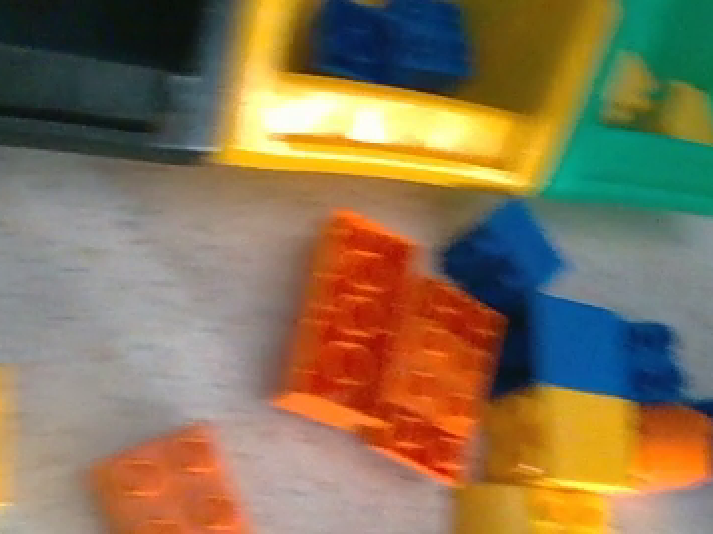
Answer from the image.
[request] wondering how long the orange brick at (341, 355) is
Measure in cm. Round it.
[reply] Best guess, 7 centimetres.
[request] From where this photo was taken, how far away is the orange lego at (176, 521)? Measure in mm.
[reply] Roughly 198 millimetres from the viewpoint.
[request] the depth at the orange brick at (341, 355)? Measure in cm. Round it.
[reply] It's roughly 24 centimetres from the lens.
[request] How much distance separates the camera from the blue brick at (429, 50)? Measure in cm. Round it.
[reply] About 28 centimetres.
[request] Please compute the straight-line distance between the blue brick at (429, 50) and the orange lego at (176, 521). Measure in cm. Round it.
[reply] Around 19 centimetres, point to point.
